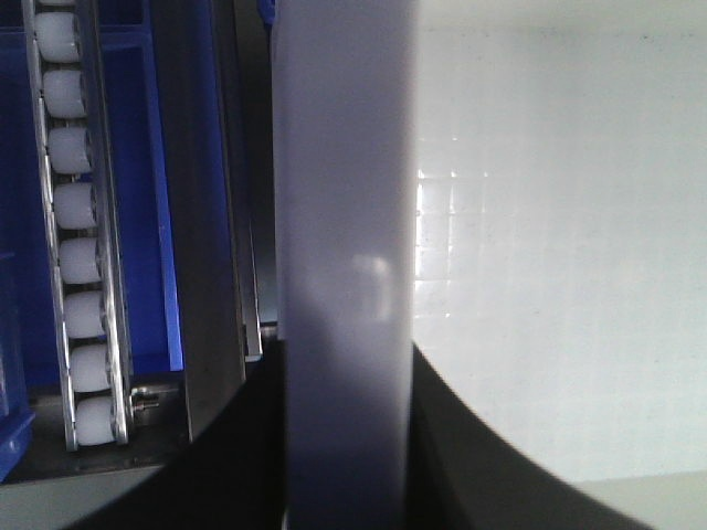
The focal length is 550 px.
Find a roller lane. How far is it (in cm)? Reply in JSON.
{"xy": [76, 222], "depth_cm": 34.9}
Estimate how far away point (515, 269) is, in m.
0.295
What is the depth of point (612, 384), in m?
0.309
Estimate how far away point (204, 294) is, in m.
0.336
